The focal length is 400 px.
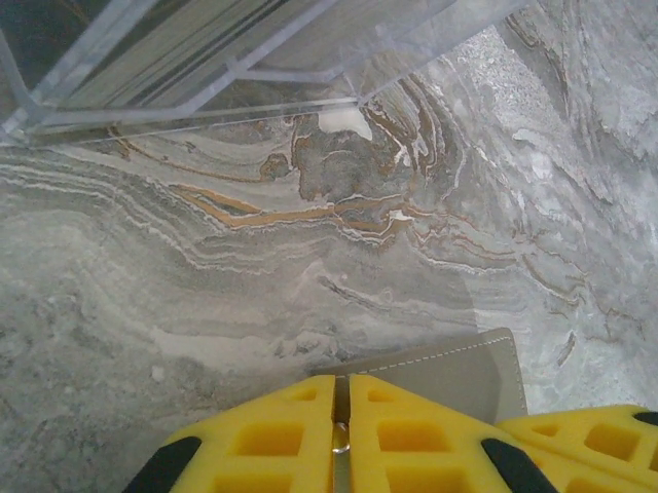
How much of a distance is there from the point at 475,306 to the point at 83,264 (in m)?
0.124

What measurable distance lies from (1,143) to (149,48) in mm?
34

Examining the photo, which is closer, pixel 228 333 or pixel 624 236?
pixel 228 333

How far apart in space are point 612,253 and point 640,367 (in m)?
0.068

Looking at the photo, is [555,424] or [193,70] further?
[555,424]

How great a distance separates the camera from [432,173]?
0.487 ft

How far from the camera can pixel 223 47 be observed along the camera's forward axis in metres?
0.071

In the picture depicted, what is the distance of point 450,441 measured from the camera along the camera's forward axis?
62 mm

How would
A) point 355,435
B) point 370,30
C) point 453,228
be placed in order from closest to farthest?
point 355,435 < point 370,30 < point 453,228

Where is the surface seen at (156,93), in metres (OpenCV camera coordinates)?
(-0.034, -0.029, 0.077)

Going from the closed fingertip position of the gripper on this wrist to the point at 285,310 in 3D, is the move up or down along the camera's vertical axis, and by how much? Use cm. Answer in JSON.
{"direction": "up", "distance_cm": 1.9}

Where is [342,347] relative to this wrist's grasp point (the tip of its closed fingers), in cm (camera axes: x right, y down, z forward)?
(0.1, -0.8, 1.5)

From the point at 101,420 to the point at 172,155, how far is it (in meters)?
0.055

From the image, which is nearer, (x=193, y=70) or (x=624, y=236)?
(x=193, y=70)

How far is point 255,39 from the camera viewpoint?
0.237 ft

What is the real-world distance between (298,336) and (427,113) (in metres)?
0.101

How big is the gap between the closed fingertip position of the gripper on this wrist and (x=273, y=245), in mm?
40

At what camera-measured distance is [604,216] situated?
0.816 ft

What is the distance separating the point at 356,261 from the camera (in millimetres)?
117

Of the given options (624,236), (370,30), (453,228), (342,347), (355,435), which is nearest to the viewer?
(355,435)

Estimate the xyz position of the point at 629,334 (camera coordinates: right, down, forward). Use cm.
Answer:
(17.4, 5.1, 23.5)

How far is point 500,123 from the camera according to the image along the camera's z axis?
7.46 inches

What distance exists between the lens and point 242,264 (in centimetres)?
9.5

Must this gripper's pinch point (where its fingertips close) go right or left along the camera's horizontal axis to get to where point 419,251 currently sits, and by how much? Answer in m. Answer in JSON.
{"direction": "right", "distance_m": 0.027}

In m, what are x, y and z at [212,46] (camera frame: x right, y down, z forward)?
(-0.021, -0.035, 0.069)

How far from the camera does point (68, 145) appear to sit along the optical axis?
3.07 inches

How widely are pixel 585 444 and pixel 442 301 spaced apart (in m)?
0.055
